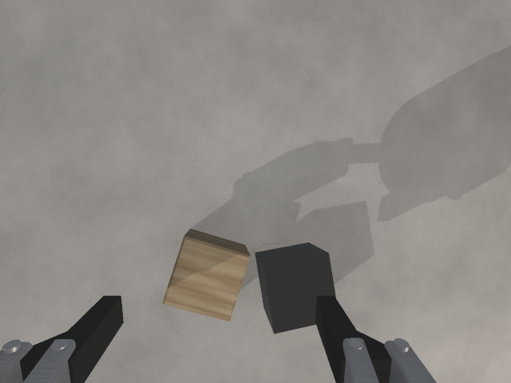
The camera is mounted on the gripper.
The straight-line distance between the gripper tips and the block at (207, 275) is 2.0 centimeters.
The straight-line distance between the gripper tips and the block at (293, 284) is 4.0 centimeters.
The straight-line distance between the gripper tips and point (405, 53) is 19.4 centimeters.
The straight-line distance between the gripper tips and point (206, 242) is 3.2 centimeters.
